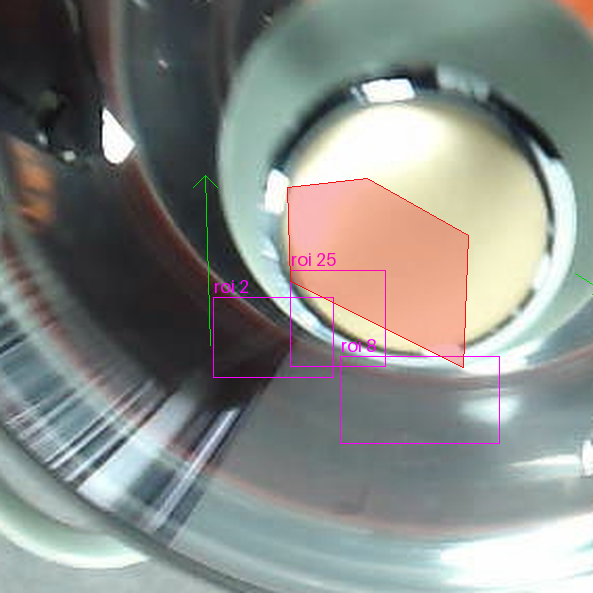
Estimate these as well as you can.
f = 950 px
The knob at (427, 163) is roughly 41 millimeters across.
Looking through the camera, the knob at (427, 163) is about 138 millimeters away.
